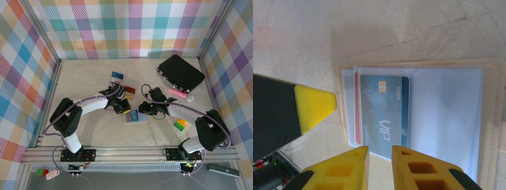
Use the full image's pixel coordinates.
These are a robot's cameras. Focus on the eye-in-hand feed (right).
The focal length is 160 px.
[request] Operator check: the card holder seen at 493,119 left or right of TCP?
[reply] right
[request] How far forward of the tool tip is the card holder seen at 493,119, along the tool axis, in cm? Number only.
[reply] 2.1
